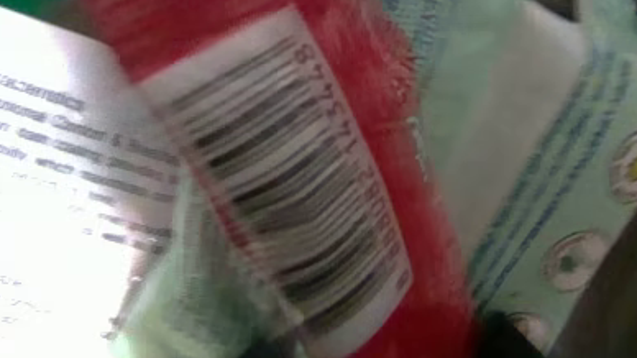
Distance of the spot at (96, 20) from camera < 3 inches? Yes or no? no
Is the distance from the camera to the spot at (539, 250) greater than the distance to the spot at (161, 235)? Yes or no? no
Tell me if the spot at (560, 293) is beyond 2 inches from the camera. Yes or no? yes
Distance of the spot at (455, 68) from the lens? [inches] Number only. 3.0
Of the two, the spot at (41, 17) and the spot at (340, 35), which is closest to the camera? spot at (340, 35)
Tell me how far it is between the spot at (340, 35) and the spot at (455, 68). [inches] Number only. 0.7
